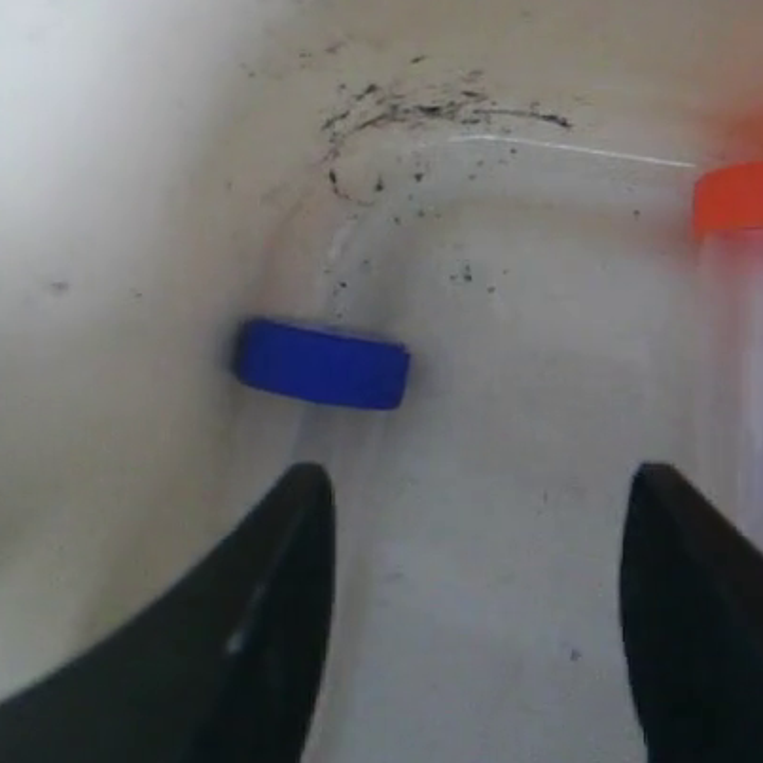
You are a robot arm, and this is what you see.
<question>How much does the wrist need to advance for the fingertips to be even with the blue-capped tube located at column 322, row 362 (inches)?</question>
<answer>2.9</answer>
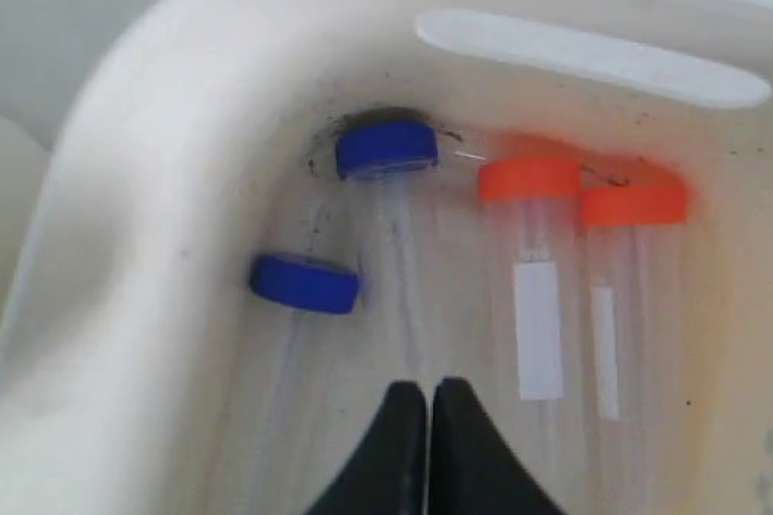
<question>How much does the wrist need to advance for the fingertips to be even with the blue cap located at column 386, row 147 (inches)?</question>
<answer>4.9</answer>
